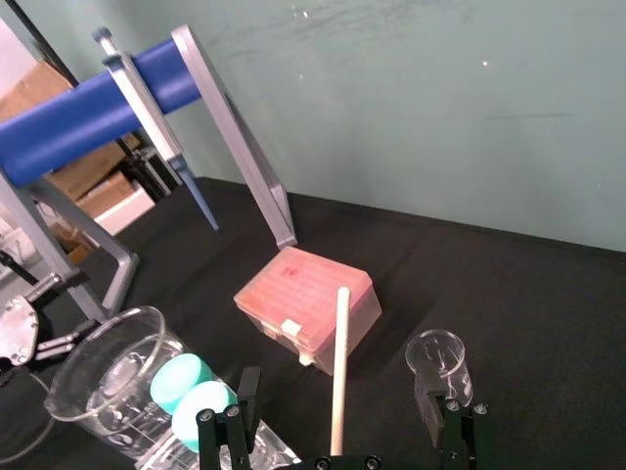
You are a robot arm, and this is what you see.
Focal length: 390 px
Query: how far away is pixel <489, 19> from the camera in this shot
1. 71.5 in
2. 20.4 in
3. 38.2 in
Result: 2. 20.4 in
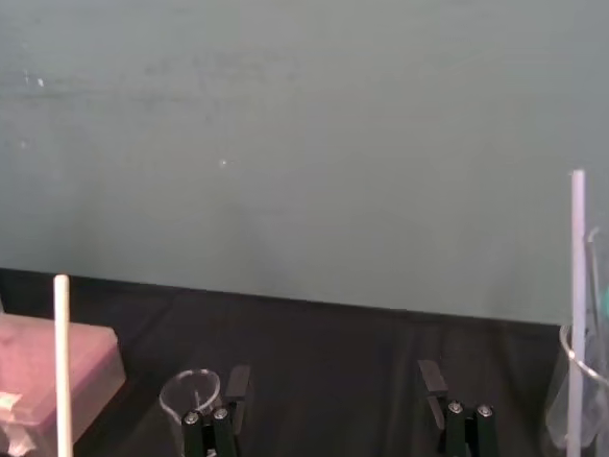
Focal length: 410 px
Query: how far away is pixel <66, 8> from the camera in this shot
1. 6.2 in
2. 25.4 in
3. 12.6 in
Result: 2. 25.4 in
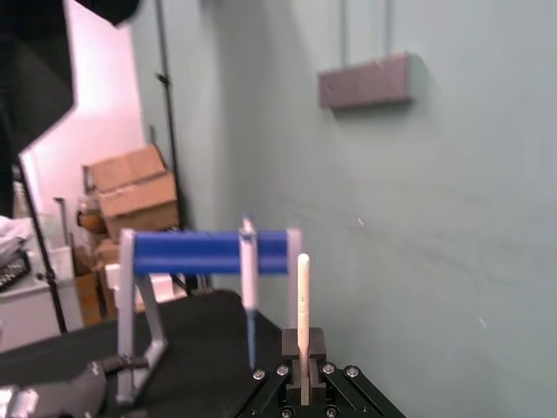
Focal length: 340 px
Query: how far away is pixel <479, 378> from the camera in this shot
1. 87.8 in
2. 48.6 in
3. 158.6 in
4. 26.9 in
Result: 4. 26.9 in
